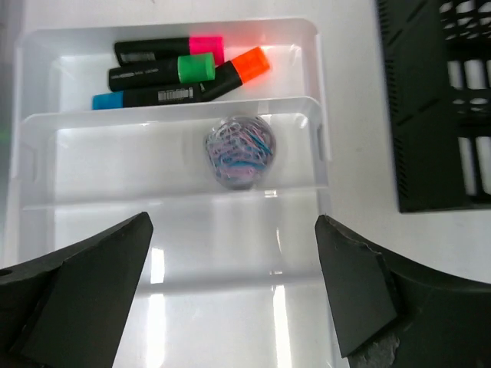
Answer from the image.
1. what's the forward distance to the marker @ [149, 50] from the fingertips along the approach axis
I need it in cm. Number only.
20.0
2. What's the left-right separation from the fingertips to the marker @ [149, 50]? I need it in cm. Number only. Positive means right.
-8.7
